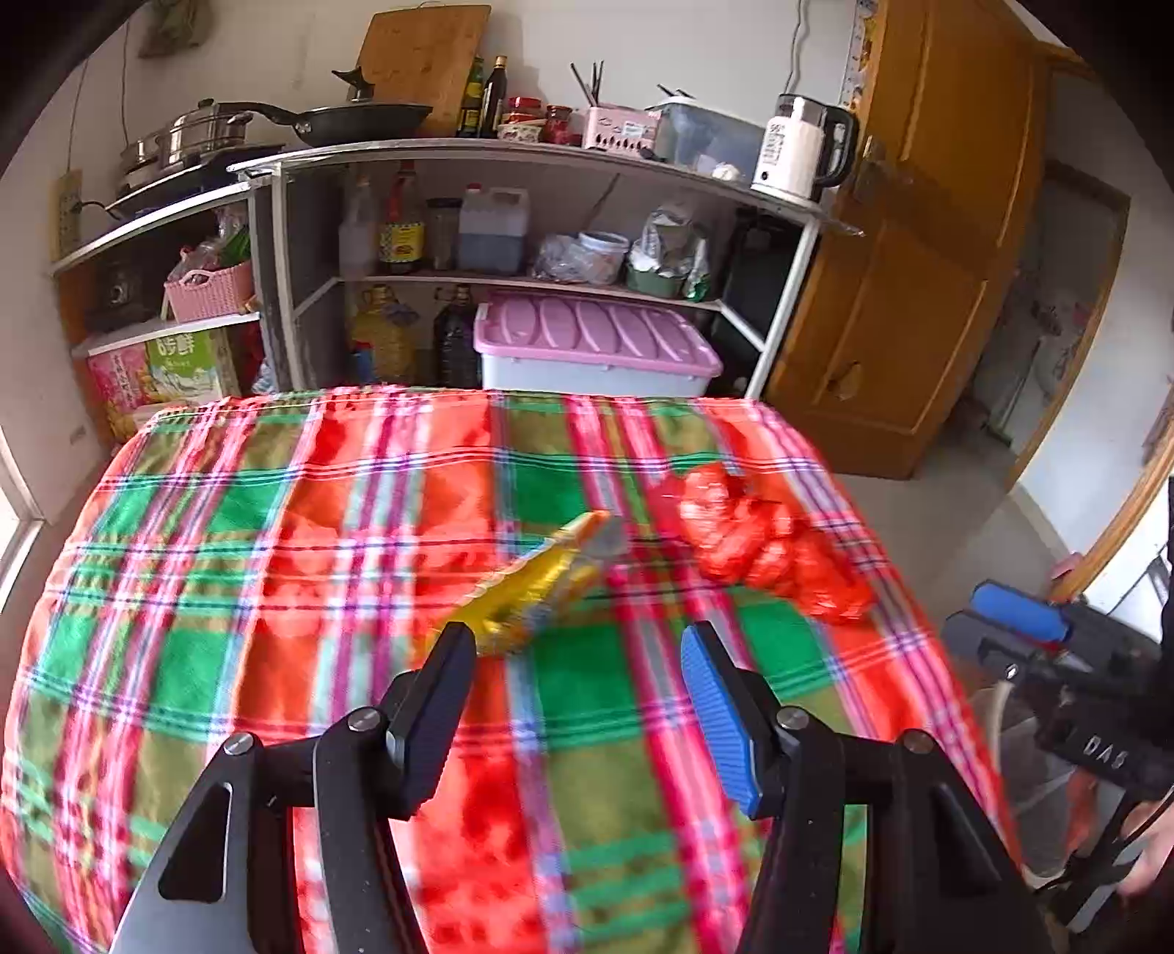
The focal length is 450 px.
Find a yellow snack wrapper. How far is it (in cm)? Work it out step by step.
Location: (515, 601)
Edge pixels: (510, 564), (553, 614)
Size in the image = √((553 - 510)² + (614 - 564)²) = 66 px
Real size ≈ 2.8 cm
Depth = focal length × real size / size in the image = 450 × 2.8 / 66 = 19.1 cm
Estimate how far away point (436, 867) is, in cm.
11.7
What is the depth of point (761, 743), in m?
0.070
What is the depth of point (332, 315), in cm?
95.6
